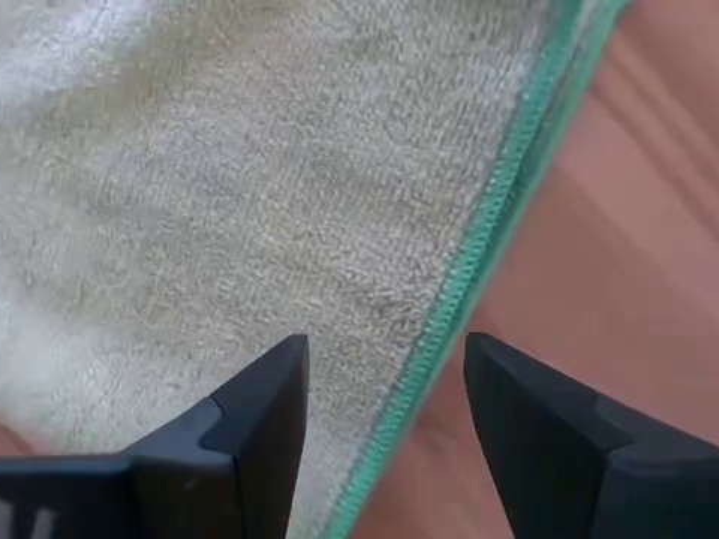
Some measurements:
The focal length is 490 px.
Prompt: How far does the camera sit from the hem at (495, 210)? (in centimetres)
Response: approx. 12.2 cm

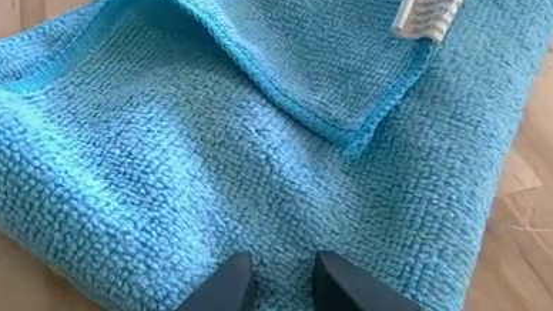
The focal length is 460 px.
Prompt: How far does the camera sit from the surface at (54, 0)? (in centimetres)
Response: approx. 18.0 cm

